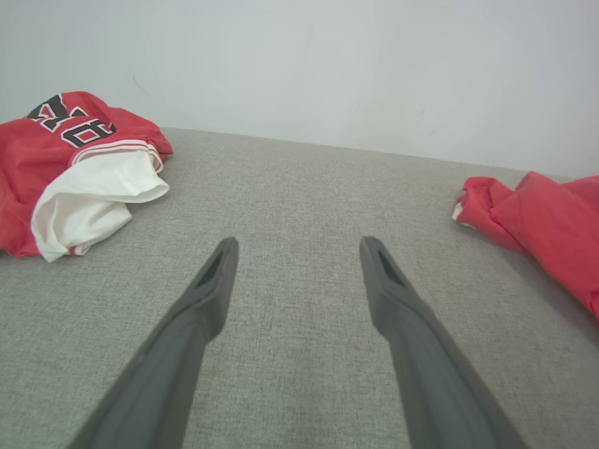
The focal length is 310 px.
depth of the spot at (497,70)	55 centimeters
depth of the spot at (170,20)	52 centimeters
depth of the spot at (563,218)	24 centimeters
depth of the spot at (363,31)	53 centimeters
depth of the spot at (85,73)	57 centimeters
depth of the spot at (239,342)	18 centimeters
